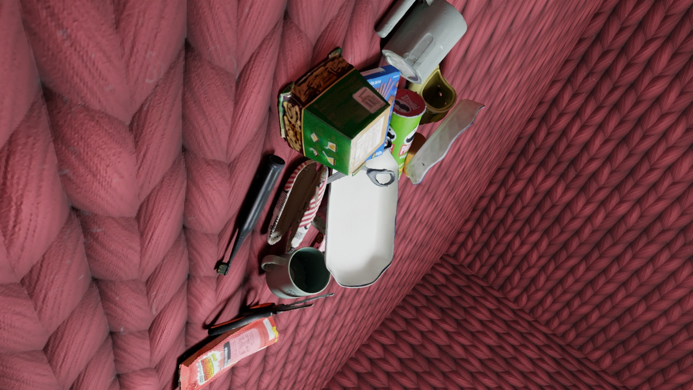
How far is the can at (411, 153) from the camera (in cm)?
115.0
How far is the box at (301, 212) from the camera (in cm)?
78.4
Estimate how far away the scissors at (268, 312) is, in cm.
86.8
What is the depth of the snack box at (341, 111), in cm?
64.6
